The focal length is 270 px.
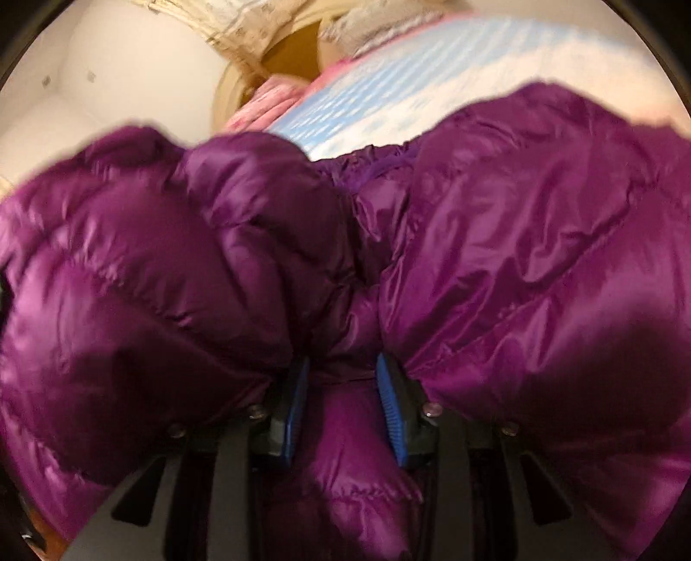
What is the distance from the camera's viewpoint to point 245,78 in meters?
1.17

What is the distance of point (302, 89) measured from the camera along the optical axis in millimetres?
1123

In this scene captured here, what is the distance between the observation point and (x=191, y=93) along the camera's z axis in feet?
4.04

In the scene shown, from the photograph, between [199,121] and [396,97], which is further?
[199,121]

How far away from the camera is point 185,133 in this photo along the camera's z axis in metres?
1.50

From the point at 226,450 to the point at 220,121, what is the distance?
204.3cm

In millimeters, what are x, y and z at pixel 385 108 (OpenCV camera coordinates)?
(71, -279, 321)

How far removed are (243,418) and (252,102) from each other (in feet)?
5.02

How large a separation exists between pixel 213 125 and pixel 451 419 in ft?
6.88

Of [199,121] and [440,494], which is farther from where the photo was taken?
[199,121]

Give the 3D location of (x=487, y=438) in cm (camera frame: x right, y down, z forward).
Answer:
(4.5, 4.3, 6.1)

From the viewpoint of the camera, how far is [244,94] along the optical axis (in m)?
1.29

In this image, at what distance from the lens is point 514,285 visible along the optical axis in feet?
0.23

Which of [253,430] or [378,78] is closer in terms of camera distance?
[253,430]

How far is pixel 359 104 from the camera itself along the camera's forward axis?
40.1 centimetres

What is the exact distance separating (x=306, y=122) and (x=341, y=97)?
0.380ft

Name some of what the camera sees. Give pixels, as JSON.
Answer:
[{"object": "shiny purple puffer jacket", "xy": [540, 259]}]

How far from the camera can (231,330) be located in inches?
3.00
